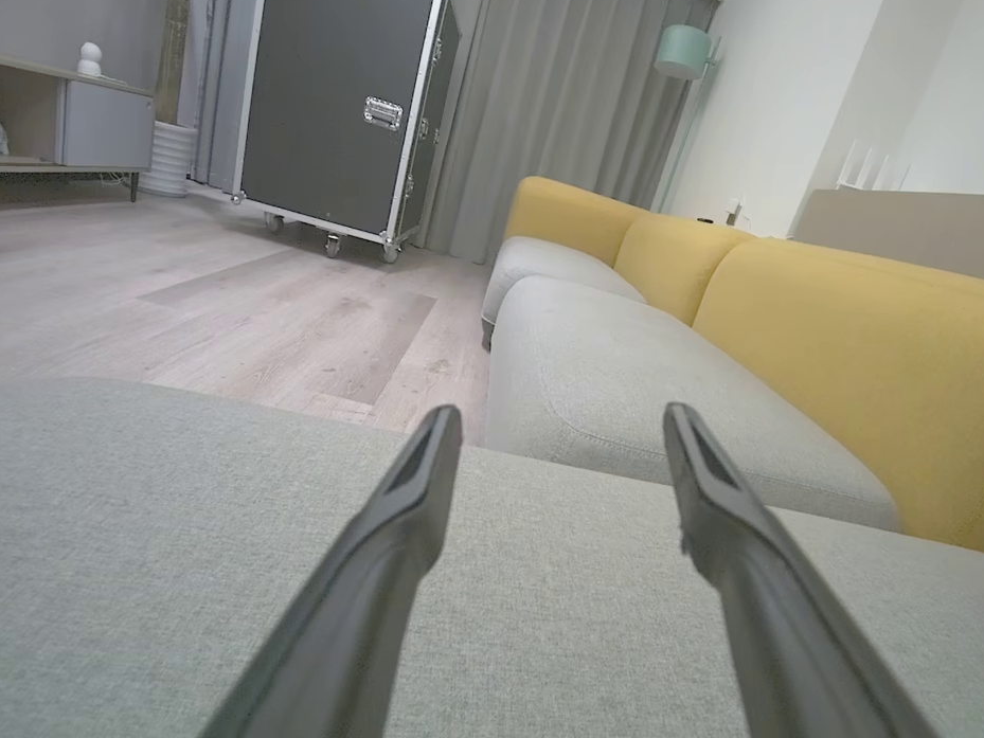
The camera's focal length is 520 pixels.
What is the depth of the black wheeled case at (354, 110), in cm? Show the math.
Actual size ≈ 70.9 cm
Opposite edges: (250, 94), (418, 121)
Size in the image = √((418 − 250)² + (121 − 94)²) = 170 px
Distance = focal length × actual size ÷ size in the image = 520 × 70.9 ÷ 170 = 216.9 cm
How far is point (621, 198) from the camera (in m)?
3.571
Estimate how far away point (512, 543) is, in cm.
30.9
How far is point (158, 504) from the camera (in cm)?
25.9
